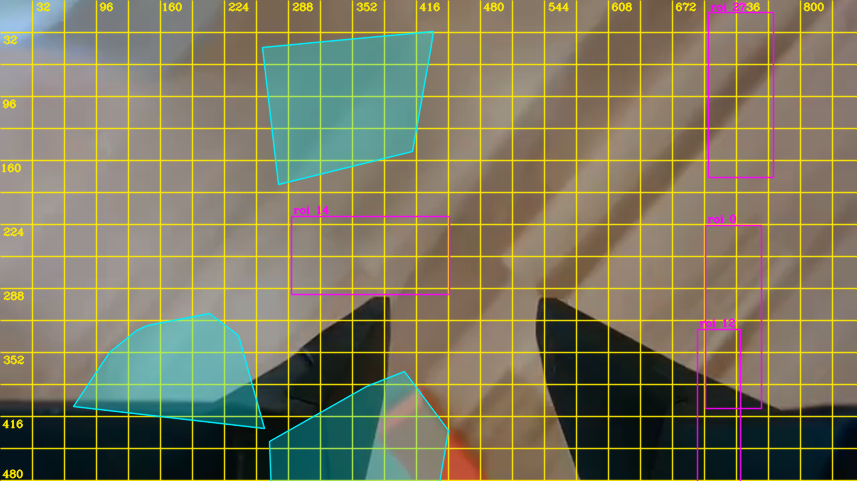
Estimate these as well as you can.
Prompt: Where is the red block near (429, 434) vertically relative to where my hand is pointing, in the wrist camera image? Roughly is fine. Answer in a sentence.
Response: Offset is 109 mm down.

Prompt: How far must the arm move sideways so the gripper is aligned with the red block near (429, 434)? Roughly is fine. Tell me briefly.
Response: Just about 11 mm to the left.

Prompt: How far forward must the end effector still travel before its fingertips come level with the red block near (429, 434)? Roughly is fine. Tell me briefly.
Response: Estimated 75 mm.

